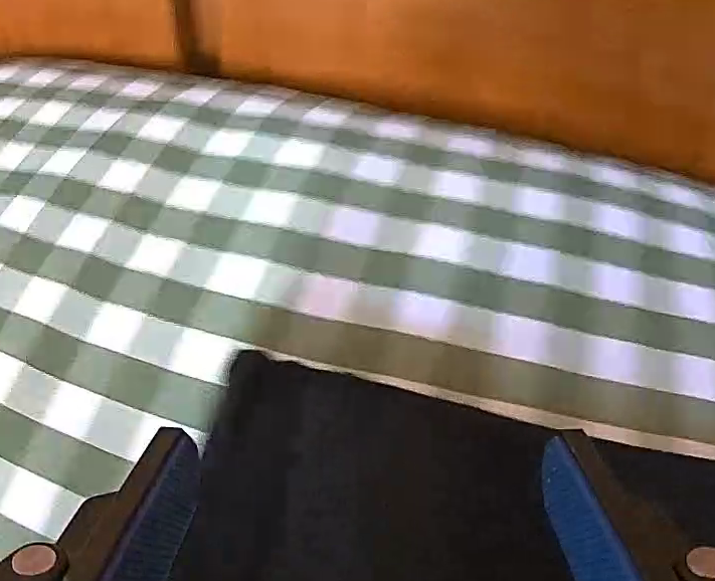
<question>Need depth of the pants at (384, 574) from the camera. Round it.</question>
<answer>~14 centimeters</answer>
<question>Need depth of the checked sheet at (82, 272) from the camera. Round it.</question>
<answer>~19 centimeters</answer>
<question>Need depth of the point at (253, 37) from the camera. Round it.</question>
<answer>~27 centimeters</answer>
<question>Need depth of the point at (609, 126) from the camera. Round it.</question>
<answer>~25 centimeters</answer>
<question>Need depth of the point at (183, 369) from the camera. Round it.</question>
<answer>~17 centimeters</answer>
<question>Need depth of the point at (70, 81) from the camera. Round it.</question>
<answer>~26 centimeters</answer>
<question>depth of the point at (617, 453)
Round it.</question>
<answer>~16 centimeters</answer>
